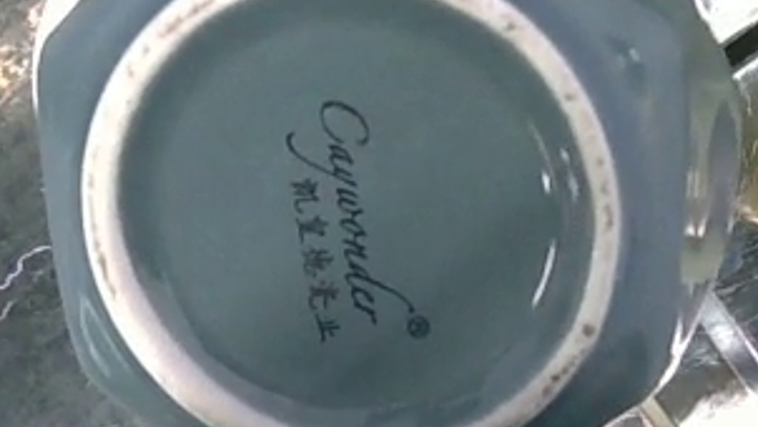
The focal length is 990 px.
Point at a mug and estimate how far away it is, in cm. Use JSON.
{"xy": [387, 101], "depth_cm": 8.2}
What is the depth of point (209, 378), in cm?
9.3
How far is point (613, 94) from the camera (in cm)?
8.0
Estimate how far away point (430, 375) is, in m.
0.091
